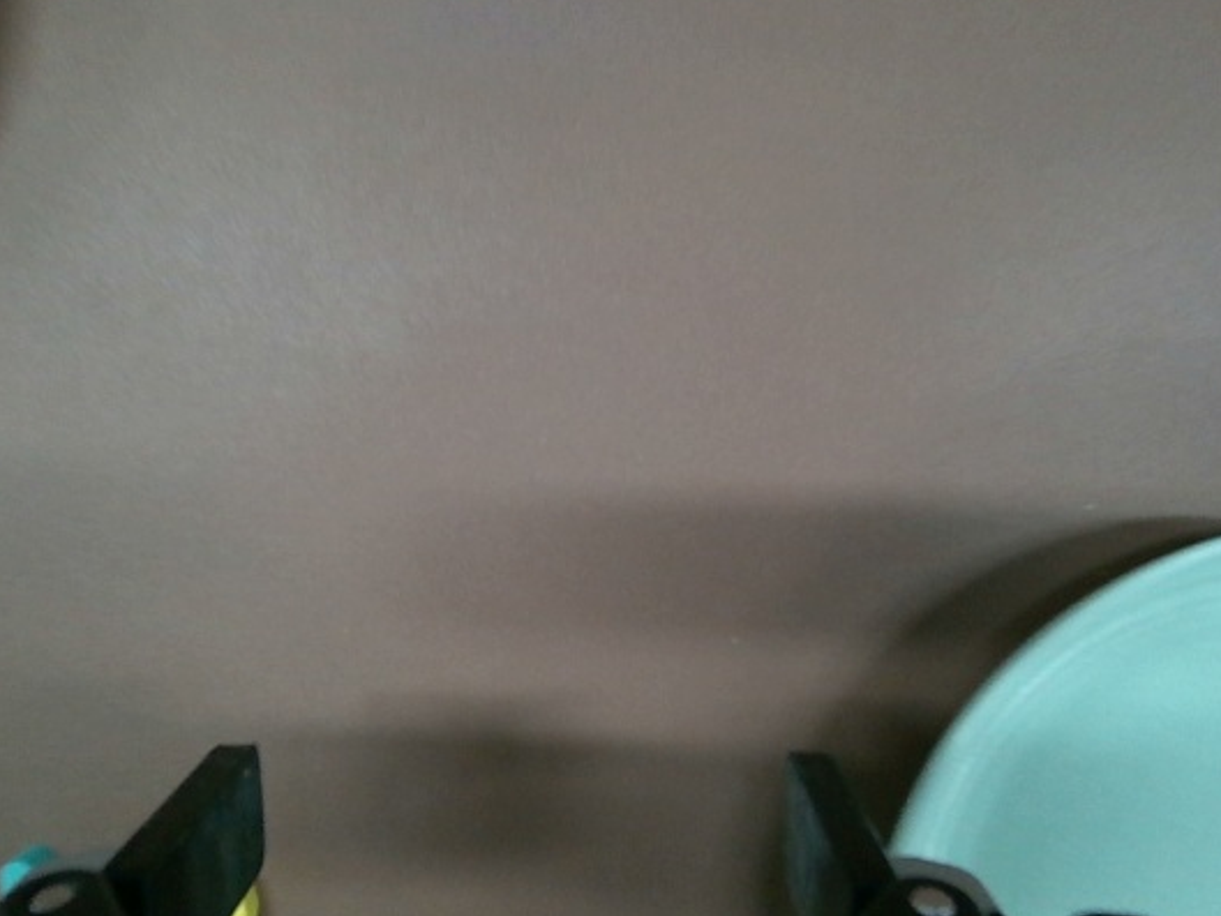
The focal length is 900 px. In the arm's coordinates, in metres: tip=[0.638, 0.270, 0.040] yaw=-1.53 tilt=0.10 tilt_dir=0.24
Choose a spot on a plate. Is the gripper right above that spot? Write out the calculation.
Plate: pixel (1129, 769)
Spot straight below the gripper: (545, 701)
Offset right in the image ≈ 0.132 m
Offset up in the image ≈ -0.015 m
Image right, in the arm's axes = (cos(yaw), sin(yaw)) = (cos(-1.53), sin(-1.53)) = (0.041, -0.999)
Image up, in the arm's axes = (-sin(yaw), cos(yaw)) = (0.999, 0.041)
Move = offset right * image right + offset up * image up = 0.132 * (0.041, -0.999) + (-0.015) * (0.999, 0.041) = (-0.010, -0.132) m
New position = tip + move = (0.638, 0.270) + (-0.010, -0.132) = (0.628, 0.138) m
Length of the move = sqrt((-0.010)^2 + (-0.132)^2) = 0.132 m
Lined up (within 0.02 m)? 0.132 >= 0.02, so no
